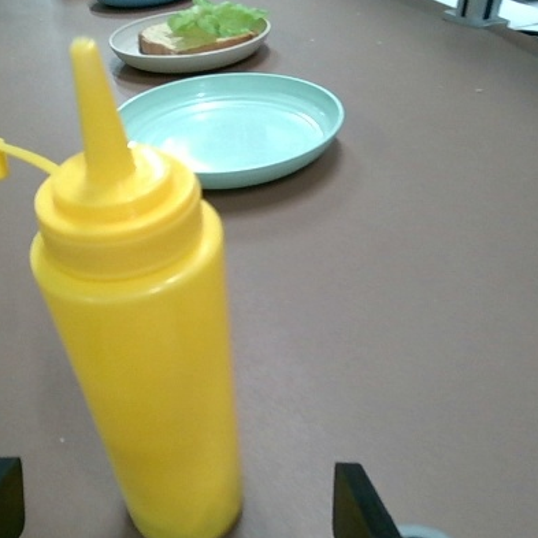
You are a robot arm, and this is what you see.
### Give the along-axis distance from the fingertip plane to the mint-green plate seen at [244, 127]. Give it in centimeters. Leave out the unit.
32.6

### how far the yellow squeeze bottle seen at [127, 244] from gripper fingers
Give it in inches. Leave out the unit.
3.5

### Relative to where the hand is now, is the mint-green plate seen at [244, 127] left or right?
right

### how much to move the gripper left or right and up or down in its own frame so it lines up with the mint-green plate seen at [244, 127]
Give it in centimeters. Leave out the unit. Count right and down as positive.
[3.7, -15.8]

